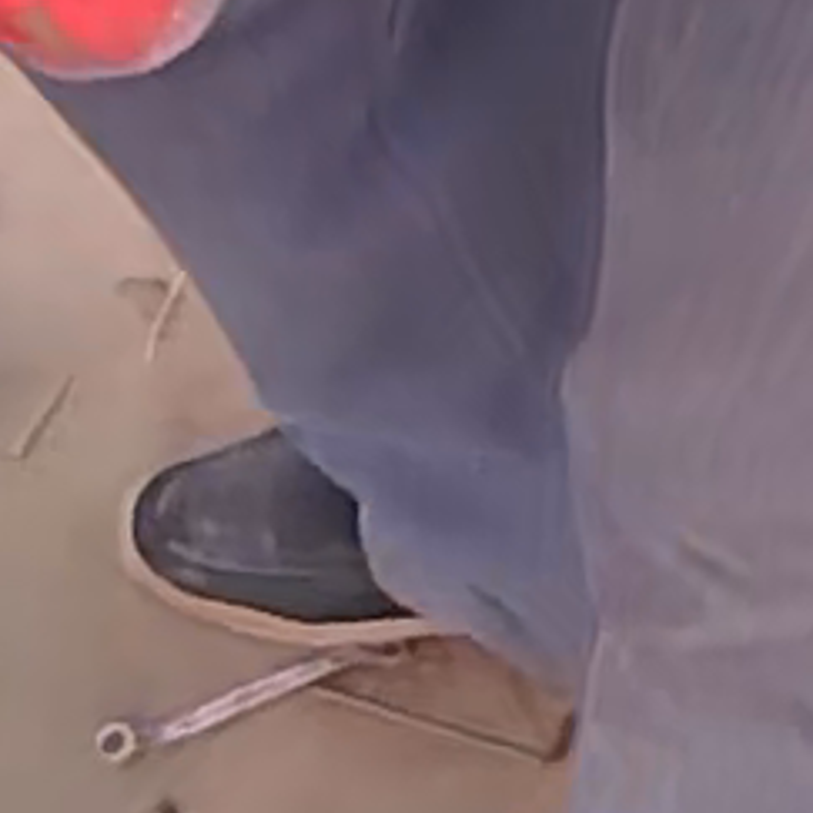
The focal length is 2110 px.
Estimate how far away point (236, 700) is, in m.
0.894
